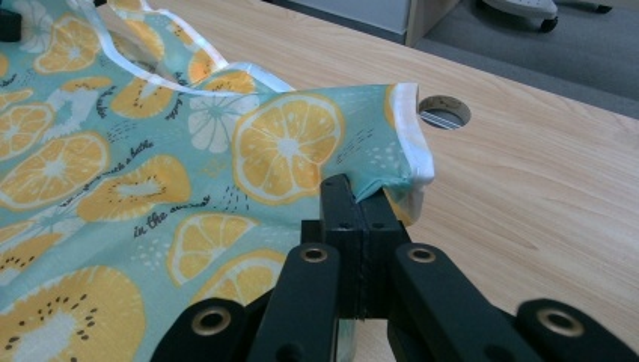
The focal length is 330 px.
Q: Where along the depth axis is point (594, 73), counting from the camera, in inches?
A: That's 49.6 in.
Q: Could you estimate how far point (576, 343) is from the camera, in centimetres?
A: Depth: 5.0 cm.
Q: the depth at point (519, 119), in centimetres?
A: 30.2 cm from the camera.
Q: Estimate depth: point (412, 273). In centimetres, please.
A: Its depth is about 6.4 cm.
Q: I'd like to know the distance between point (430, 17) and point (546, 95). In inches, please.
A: My estimate is 52.7 in.
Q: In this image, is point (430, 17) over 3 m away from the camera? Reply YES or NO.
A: NO
